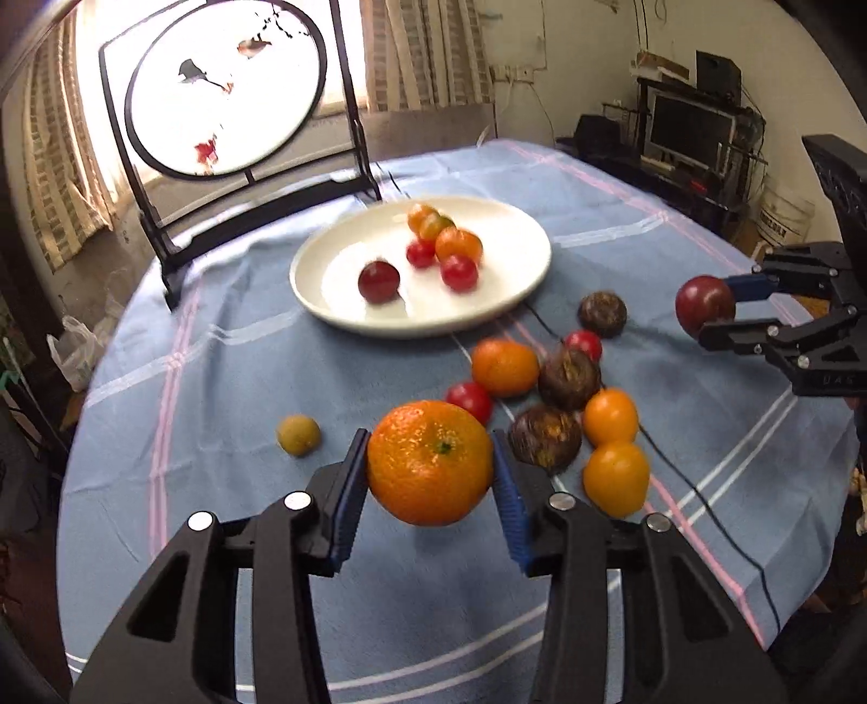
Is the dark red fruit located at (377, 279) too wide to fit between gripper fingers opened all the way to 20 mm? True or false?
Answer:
True.
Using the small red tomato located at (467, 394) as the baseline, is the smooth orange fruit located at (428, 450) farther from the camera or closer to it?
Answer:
closer
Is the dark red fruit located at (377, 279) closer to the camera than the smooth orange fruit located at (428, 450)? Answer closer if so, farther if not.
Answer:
farther
